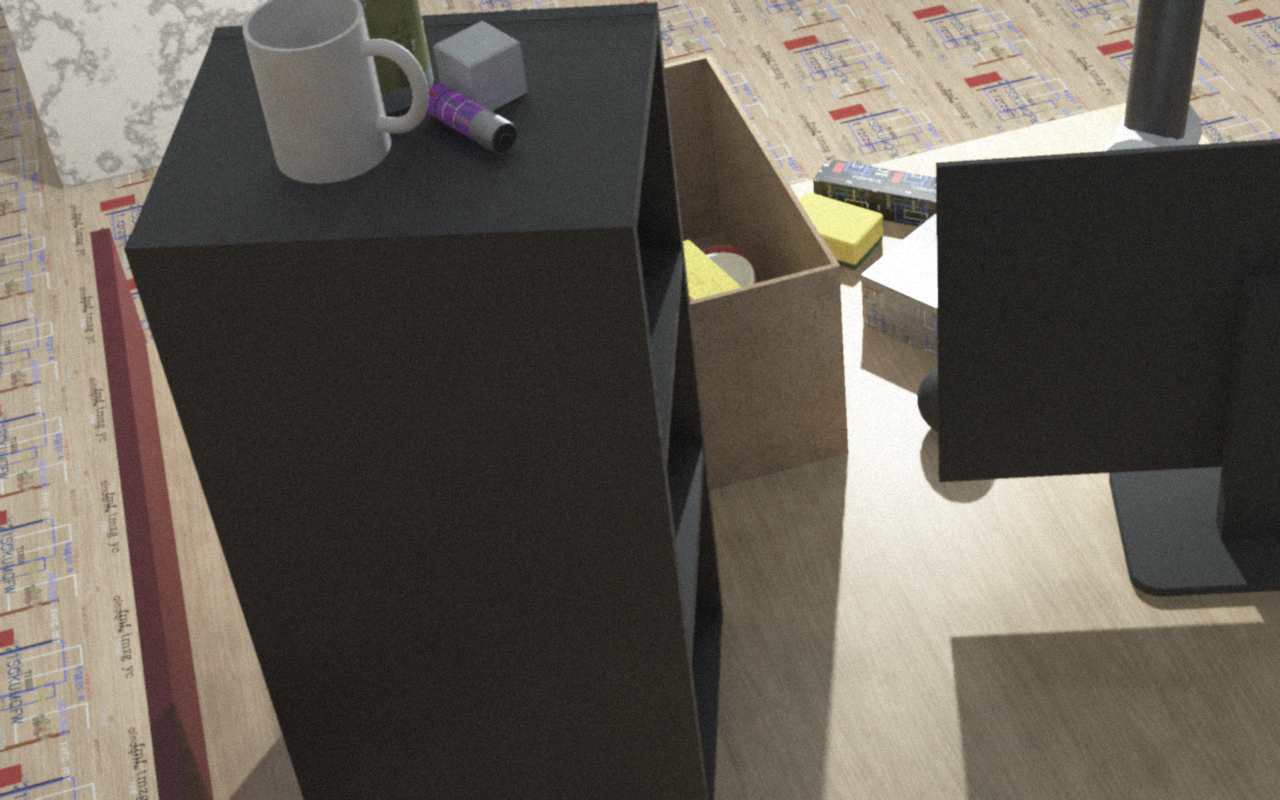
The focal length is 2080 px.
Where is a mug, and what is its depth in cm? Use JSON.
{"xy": [326, 87], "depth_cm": 125.0}
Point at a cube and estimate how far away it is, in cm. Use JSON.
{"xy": [482, 65], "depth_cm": 131.1}
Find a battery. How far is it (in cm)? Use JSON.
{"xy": [471, 119], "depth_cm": 129.7}
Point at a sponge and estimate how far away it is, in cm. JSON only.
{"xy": [845, 228], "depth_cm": 215.7}
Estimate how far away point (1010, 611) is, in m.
1.778
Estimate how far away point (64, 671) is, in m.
2.815
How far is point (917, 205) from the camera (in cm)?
218.4
